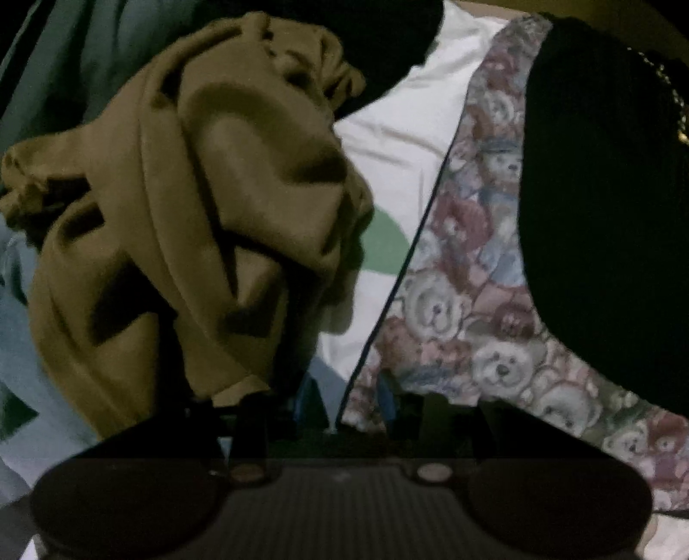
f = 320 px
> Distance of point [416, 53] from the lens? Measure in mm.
210mm
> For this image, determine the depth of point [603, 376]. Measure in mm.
132mm
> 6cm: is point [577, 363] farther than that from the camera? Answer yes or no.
yes
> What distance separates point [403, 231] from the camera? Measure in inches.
7.5in
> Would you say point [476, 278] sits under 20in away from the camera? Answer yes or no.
yes
